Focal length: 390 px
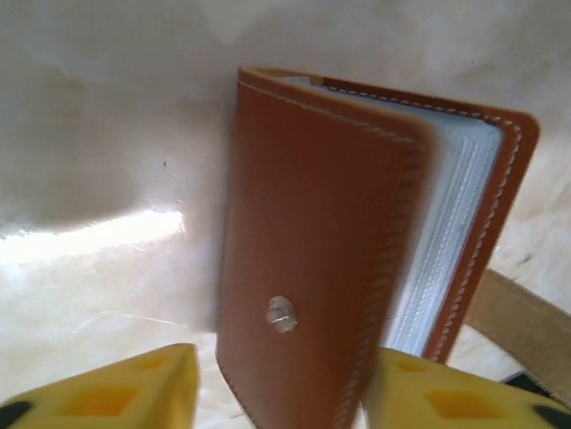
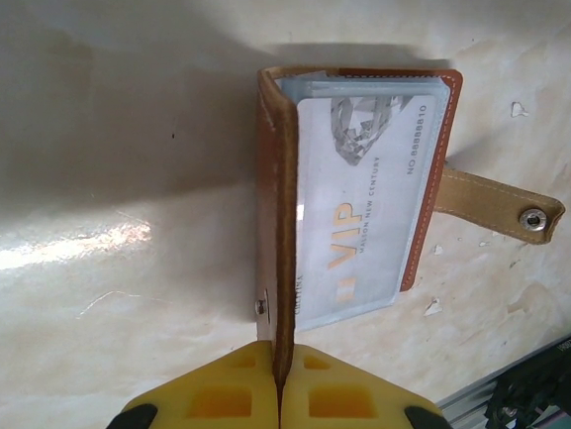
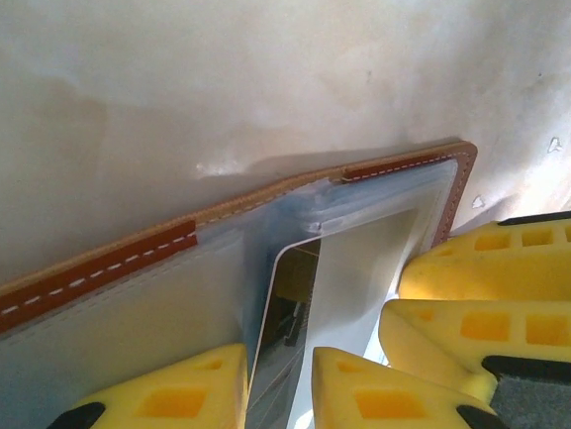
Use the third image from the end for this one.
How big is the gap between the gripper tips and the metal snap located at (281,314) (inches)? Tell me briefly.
Estimated at 0.6 in.

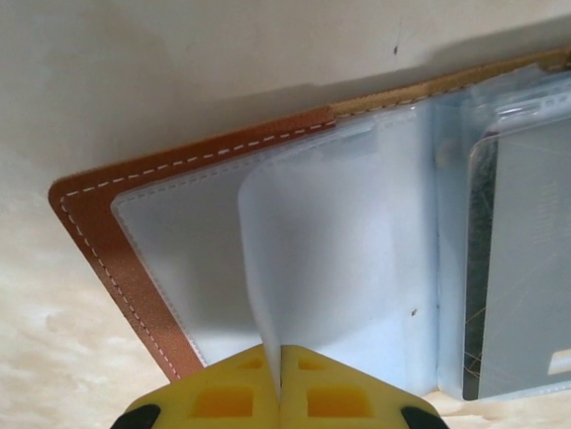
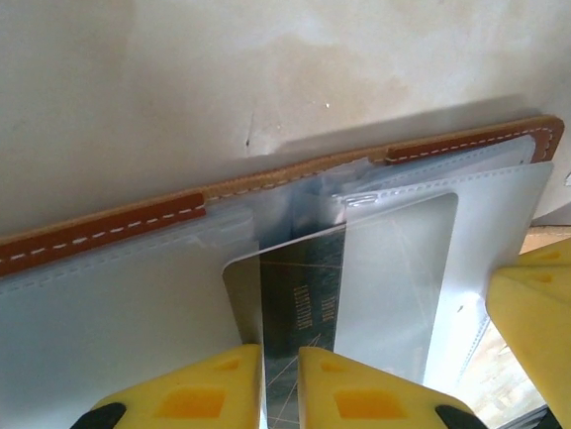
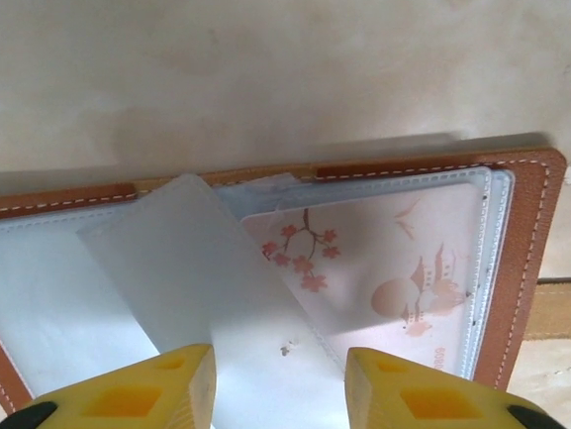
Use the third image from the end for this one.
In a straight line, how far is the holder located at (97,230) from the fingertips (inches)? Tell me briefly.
The gap is 2.1 in.

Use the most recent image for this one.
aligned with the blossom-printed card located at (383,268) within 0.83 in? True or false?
false

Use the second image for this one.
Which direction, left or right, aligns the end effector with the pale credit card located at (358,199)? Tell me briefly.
Pretty sure it's right.

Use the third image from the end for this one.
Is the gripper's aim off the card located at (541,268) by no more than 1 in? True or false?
false

